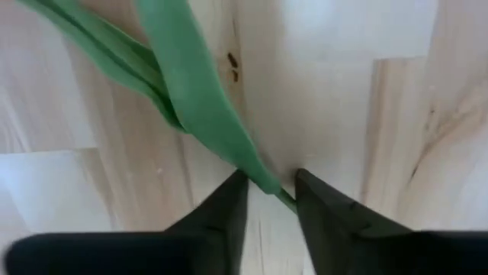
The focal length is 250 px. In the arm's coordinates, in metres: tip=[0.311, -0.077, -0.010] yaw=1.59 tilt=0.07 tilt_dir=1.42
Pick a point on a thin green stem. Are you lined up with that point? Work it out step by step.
Thin green stem: pixel (284, 196)
Going straight down, the gripper lands at: (271, 180)
Offset right in the picture ≈ 0.005 m
Offset up in the picture ≈ -0.005 m
Picture right, in the arm's axes = (cos(yaw), sin(yaw)) = (cos(1.59), sin(1.59)) = (-0.019, 1.000)
Picture up, in the arm's axes = (-sin(yaw), cos(yaw)) = (-1.000, -0.019)
Move = offset right × picture right + offset up × picture up = 0.005 × (-0.019, 1.000) + (-0.005) × (-1.000, -0.019) = (0.005, 0.005) m
Target = tip + move = (0.311, -0.077) + (0.005, 0.005) = (0.316, -0.072) m
Length of the move = √(0.005² + 0.005²) = 0.007 m
Lined up (within 0.02 m)? 0.007 < 0.02, so yes
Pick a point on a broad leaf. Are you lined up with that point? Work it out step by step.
Broad leaf: pixel (191, 91)
Going straight down, the gripper lands at: (271, 180)
Offset right in the picture ≈ -0.030 m
Offset up in the picture ≈ 0.041 m
Picture right, in the arm's axes = (cos(yaw), sin(yaw)) = (cos(1.59), sin(1.59)) = (-0.019, 1.000)
Picture up, in the arm's axes = (-sin(yaw), cos(yaw)) = (-1.000, -0.019)
Move = offset right × picture right + offset up × picture up = -0.030 × (-0.019, 1.000) + 0.041 × (-1.000, -0.019) = (-0.040, -0.031) m
Target = tip + move = (0.311, -0.077) + (-0.040, -0.031) = (0.271, -0.108) m
Length of the move = √((-0.040)² + (-0.031)²) = 0.051 m
Lined up (within 0.02 m)? 0.051 ≥ 0.02, so no
